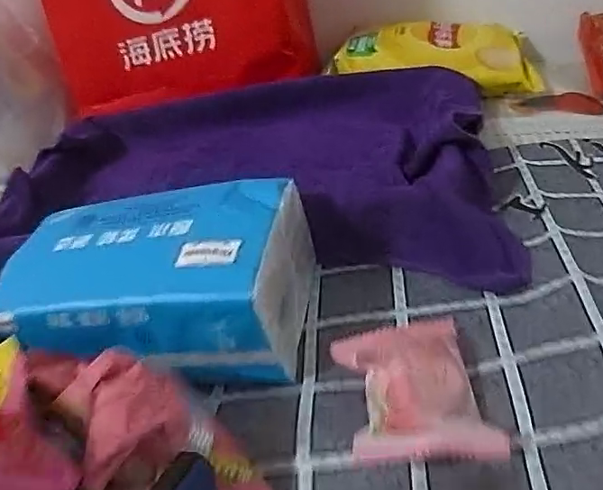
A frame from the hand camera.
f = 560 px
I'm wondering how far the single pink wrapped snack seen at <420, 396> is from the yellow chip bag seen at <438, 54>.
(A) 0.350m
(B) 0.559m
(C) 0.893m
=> (A) 0.350m
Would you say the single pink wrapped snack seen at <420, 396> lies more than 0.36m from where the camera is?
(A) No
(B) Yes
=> (A) No
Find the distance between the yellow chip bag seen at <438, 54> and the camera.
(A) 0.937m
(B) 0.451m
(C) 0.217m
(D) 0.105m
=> (B) 0.451m
